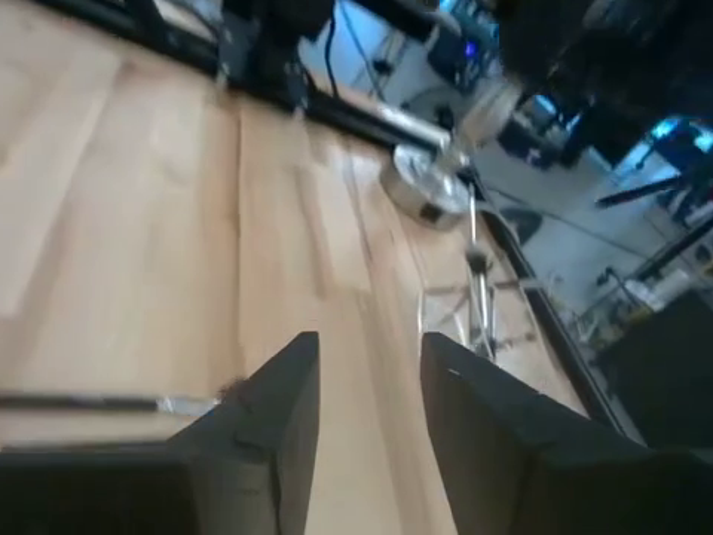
**Question:** The spot at (633, 268) or the spot at (140, 185), farther from camera? Reply in plain English.
**Answer:** I'd go with the spot at (633, 268).

**Question:** The spot at (553, 237) or the spot at (386, 329), farther from camera? Reply in plain English.
**Answer:** I'd go with the spot at (553, 237).

**Question:** The spot at (100, 64) or the spot at (421, 101), farther from camera? Reply in plain English.
**Answer:** I'd go with the spot at (421, 101).

**Question:** The spot at (192, 283): more than 200 millimetres from the lens or not?
**Answer:** yes

**Question:** Estimate how far the spot at (633, 268) lies from the spot at (192, 283) in the physical scene. I need it in millimeters. Reply in plain English.
**Answer:** That's roughly 3936 millimetres.

**Question:** Find the real distance, not the image one, between the spot at (140, 185) and the spot at (553, 237). I need it in millimeters. Reply in plain English.
**Answer:** Best guess: 3284 millimetres.

